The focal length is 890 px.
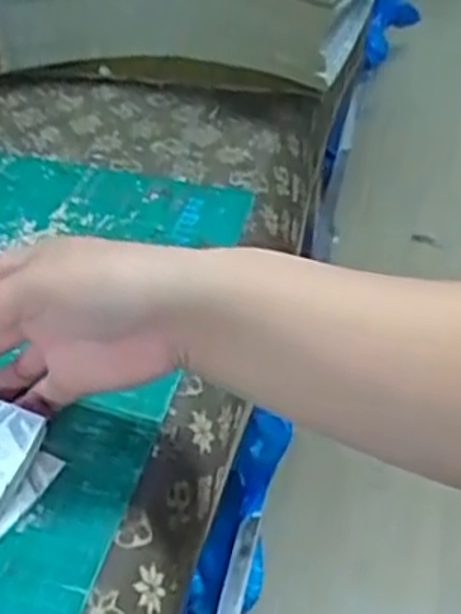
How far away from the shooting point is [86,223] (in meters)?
0.56

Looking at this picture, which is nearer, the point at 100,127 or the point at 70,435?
the point at 70,435

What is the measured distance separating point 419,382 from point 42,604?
186 millimetres

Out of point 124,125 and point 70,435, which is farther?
point 124,125

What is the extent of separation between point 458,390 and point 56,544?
0.623 ft

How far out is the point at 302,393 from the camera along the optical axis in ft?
1.30

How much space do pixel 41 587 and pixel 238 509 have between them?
748 millimetres

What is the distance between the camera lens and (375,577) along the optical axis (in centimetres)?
124.5

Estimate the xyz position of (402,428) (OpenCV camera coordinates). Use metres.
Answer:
(0.076, 0.053, 0.399)

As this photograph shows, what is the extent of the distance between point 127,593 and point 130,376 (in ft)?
0.31

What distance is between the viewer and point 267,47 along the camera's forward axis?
0.68 m

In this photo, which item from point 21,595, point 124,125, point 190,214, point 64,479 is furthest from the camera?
point 124,125

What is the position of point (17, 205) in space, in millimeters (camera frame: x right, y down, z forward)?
(-139, -66, 575)

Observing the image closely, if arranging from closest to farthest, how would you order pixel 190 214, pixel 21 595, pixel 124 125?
pixel 21 595, pixel 190 214, pixel 124 125

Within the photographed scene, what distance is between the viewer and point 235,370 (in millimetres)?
394

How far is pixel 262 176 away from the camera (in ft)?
1.99

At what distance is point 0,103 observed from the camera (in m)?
0.67

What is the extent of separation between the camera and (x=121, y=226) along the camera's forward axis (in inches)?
22.15

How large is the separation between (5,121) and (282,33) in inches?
8.54

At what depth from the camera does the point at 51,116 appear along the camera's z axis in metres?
0.67

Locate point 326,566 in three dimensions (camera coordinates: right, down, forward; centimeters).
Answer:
(13.1, 35.7, 125.0)

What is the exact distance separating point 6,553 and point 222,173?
1.001 ft

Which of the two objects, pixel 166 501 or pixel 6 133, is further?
pixel 6 133
